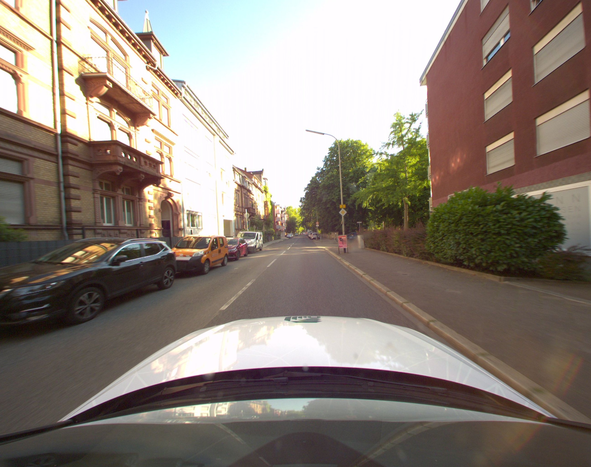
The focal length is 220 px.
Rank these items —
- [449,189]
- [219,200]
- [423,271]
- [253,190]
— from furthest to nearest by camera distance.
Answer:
[253,190]
[219,200]
[449,189]
[423,271]

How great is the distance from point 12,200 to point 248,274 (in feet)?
28.4

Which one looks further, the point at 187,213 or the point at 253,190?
the point at 253,190

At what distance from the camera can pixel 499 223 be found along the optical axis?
578 cm

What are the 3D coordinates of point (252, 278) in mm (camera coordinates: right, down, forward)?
(-1634, 1589, 7717)

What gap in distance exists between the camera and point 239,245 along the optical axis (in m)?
15.3

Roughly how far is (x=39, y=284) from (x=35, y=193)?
735 centimetres

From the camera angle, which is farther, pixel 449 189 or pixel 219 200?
pixel 219 200

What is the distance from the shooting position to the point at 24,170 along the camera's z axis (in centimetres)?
814

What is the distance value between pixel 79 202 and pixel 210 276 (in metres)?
6.84

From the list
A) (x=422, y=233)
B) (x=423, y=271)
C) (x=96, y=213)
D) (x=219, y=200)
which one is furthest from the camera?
(x=219, y=200)

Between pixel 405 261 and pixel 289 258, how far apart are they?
22.8 ft

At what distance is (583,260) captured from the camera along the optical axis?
5.26 metres

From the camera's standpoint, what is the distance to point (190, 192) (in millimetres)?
20101

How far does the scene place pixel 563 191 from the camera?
25.2 ft

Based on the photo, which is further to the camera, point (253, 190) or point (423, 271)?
point (253, 190)

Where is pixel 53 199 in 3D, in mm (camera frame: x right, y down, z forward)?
(-9925, -1309, 8917)

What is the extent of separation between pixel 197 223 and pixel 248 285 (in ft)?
55.1

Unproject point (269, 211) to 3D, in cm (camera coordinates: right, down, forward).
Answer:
(-793, -536, 5828)

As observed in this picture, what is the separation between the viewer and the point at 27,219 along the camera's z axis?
8130 millimetres

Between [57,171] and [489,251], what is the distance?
51.5 ft

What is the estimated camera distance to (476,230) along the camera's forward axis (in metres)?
6.07

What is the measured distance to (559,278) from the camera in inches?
218
